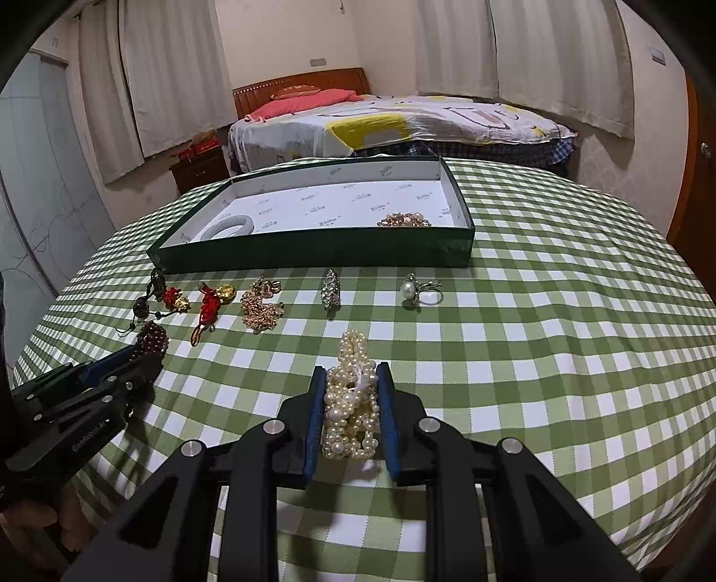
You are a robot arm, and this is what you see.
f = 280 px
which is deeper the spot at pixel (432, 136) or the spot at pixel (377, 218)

The spot at pixel (432, 136) is farther.

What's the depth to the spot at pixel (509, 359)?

I'd say 135 millimeters.

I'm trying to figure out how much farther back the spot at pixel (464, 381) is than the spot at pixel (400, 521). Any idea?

It's 48 millimeters farther away.

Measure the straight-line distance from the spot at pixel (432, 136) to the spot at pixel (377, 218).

They're about 564 millimeters apart.

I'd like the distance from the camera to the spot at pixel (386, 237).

Somewhere near 190 millimeters.

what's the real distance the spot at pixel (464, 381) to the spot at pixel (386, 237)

Somewhere around 111 millimeters.

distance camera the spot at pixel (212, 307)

Roughly 196 millimeters.

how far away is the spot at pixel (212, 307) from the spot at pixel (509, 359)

Best guess: 209 millimeters.

